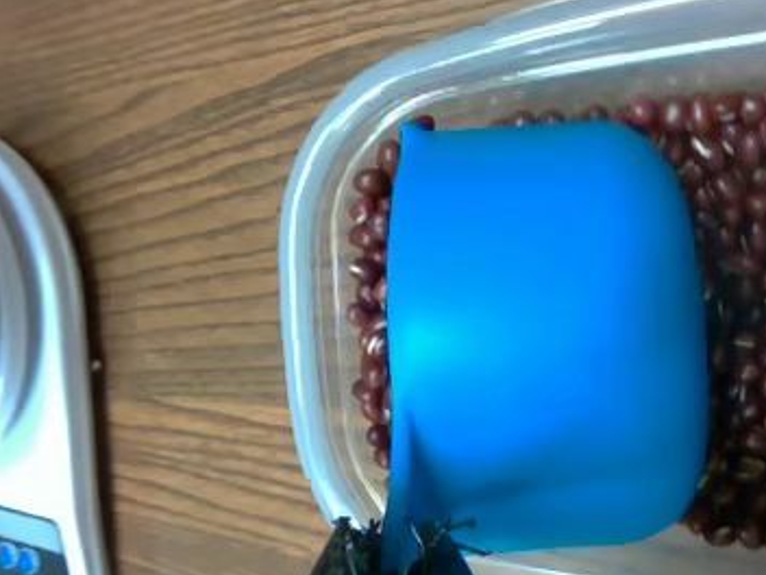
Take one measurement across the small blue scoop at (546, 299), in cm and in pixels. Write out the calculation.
Actual size ≈ 7.3 cm
Endpoints: (546, 127), (546, 547)
Size in pixels = 547 - 127 = 420 px
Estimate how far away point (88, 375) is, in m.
0.285
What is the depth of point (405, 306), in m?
0.110
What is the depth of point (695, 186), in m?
0.139
